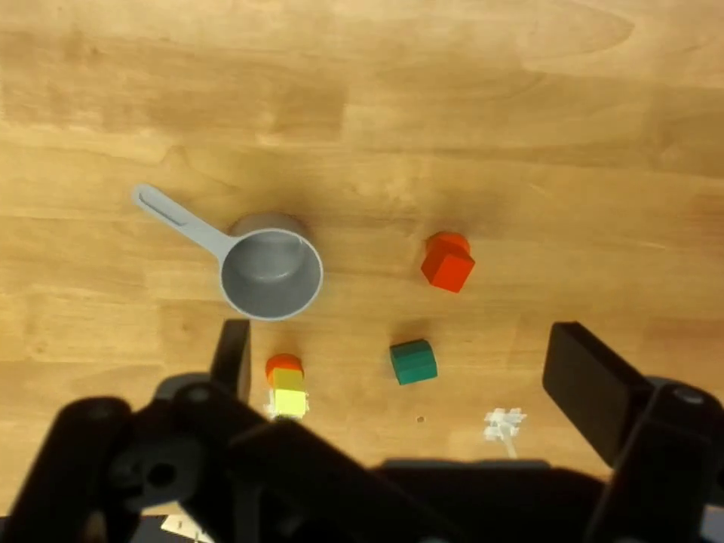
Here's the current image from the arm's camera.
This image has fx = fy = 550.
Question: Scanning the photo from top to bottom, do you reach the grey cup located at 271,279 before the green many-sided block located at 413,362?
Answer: yes

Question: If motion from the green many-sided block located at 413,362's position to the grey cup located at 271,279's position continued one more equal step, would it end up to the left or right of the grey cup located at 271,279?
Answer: left

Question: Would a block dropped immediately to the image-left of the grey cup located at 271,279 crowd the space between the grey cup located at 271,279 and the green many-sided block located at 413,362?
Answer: no

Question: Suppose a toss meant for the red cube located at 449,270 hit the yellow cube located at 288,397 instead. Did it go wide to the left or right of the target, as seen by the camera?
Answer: left

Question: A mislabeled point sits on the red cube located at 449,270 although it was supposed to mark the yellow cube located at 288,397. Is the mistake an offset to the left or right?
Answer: right

